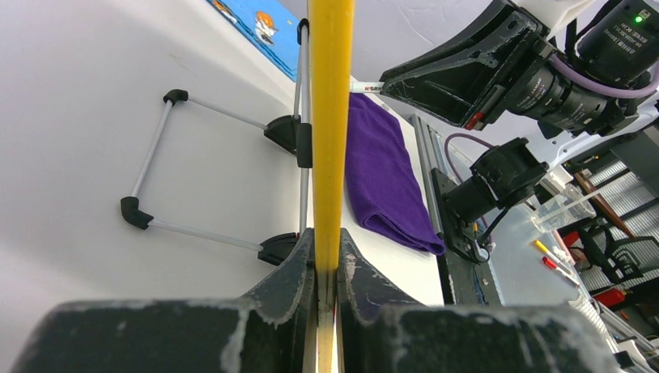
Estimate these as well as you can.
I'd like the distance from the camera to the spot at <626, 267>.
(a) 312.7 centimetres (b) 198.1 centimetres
(a)
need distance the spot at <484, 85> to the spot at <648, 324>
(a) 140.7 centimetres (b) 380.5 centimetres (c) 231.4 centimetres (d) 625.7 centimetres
(b)
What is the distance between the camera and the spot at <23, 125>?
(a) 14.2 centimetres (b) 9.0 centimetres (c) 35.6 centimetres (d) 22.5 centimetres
(d)
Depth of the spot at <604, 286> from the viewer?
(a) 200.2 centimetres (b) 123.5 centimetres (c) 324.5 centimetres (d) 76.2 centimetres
(c)
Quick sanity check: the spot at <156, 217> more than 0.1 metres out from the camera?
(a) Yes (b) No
(a)
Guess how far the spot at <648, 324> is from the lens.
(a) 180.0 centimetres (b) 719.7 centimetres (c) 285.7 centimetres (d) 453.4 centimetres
(c)
